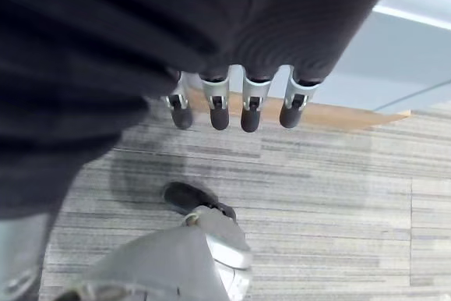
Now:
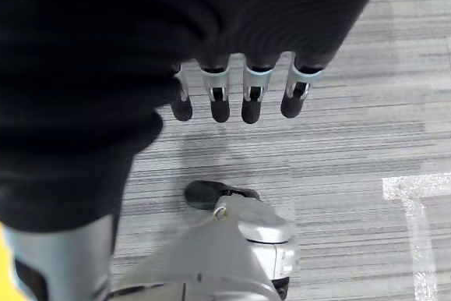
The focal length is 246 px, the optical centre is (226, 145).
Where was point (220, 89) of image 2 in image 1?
moved
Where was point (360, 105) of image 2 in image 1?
[327, 234]
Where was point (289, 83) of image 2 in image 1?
moved
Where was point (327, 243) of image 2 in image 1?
out of view
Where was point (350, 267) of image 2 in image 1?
out of view
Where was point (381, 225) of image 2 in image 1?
out of view
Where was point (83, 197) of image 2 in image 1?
on the gripper
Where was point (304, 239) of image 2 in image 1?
out of view
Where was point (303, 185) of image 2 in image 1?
out of view
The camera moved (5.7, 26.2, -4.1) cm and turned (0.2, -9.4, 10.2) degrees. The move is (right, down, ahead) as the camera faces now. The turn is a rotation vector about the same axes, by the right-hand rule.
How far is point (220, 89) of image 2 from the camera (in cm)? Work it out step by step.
Match in image 1: it moved, so can't triangulate
Depth by eye ≈ 18.8 cm
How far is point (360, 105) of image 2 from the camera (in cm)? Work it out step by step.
Match in image 1: (327, 234)
Lens distortion: small
With the camera's turn undone = (327, 234) rotated by (-0.2, 9.4, -10.2) degrees = (394, 218)
Parallax in y = 218 − 105 = 113 px
Pixels from centre = 218 − 145 = 73 px
Depth = (focal length × move down − pixels from centre × move ahead) / parallax = (246 × 26.2 − 73 × (-4.1)) / 113 = (6445.2 − (-299.3)) / 113 = 6744.5 / 113 = 59.7 cm
